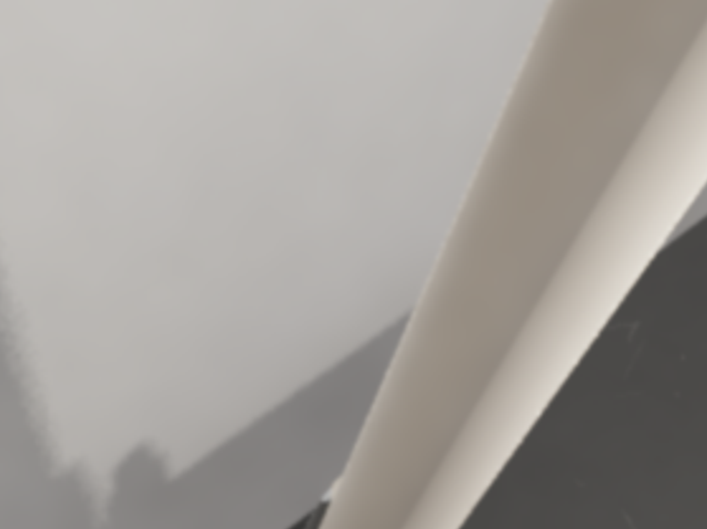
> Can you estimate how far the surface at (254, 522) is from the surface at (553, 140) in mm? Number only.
929
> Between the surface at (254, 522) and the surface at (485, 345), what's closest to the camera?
surface at (485, 345)
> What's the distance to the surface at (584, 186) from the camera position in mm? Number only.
316
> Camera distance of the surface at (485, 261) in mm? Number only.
360
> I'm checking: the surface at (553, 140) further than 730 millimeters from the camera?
No
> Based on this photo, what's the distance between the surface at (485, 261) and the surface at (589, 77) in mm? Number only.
83
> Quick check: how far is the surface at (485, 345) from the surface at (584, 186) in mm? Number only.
86
